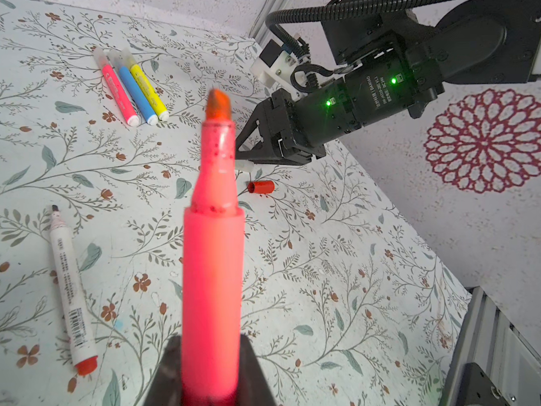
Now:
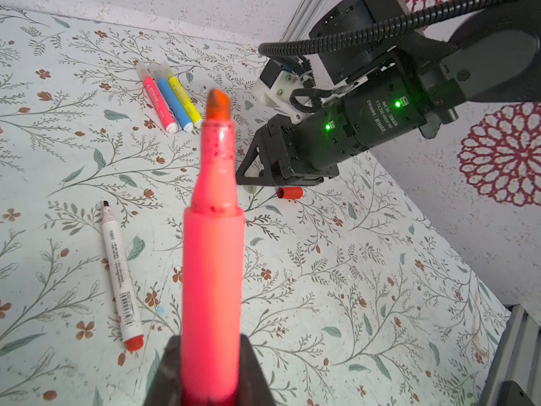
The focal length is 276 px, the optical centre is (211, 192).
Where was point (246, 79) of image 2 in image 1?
[216, 67]
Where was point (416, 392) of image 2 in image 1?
[386, 384]
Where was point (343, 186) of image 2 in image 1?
[315, 178]
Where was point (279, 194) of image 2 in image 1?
[250, 189]
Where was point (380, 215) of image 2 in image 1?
[351, 206]
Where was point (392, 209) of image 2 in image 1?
[362, 199]
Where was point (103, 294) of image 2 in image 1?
[51, 312]
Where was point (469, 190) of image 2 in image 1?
[434, 178]
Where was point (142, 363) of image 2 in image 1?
[96, 387]
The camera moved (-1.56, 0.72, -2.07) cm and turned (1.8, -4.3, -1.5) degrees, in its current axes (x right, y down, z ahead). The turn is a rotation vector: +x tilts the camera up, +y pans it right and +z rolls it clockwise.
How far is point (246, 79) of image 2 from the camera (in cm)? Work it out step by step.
In image 1: (216, 67)
Lens distortion: small, but non-square pixels can throw off triangulation
Estimated depth ≈ 57.2 cm
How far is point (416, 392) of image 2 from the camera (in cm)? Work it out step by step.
In image 1: (386, 384)
Lens distortion: small, but non-square pixels can throw off triangulation
Estimated depth ≈ 31.3 cm
